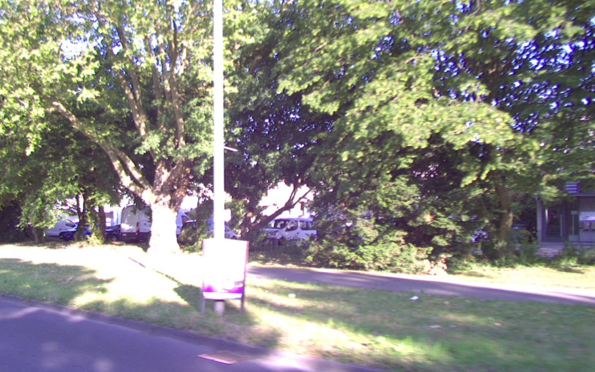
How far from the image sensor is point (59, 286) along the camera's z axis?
9.60 meters

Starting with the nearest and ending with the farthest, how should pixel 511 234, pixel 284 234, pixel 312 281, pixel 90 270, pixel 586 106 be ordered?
pixel 312 281, pixel 90 270, pixel 586 106, pixel 511 234, pixel 284 234

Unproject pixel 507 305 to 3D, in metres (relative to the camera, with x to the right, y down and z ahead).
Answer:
(3.06, 1.71, 7.69)

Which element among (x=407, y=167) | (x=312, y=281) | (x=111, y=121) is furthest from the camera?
(x=111, y=121)

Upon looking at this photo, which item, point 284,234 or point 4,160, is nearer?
point 284,234

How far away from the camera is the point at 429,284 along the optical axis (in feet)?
35.1

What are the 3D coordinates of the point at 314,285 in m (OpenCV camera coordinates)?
(0.33, 1.91, 9.86)

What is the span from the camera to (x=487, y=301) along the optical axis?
8057 mm

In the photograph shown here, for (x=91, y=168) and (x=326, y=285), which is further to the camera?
(x=91, y=168)

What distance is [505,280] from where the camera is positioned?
38.7 ft

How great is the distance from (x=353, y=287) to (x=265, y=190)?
45.9ft

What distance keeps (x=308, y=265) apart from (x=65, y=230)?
28.8 metres

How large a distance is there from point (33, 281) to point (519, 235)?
15.0 m

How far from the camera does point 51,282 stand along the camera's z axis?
10133mm

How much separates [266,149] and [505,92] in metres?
10.9

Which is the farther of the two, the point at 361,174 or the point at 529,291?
the point at 361,174

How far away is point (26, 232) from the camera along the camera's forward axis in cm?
3863

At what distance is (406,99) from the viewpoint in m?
11.0

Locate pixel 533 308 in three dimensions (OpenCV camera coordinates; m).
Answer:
(3.36, 1.72, 7.57)

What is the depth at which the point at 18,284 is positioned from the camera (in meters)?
10.1

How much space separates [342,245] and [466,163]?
4.78 m

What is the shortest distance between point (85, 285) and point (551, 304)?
8.19m

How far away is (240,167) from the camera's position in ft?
81.8
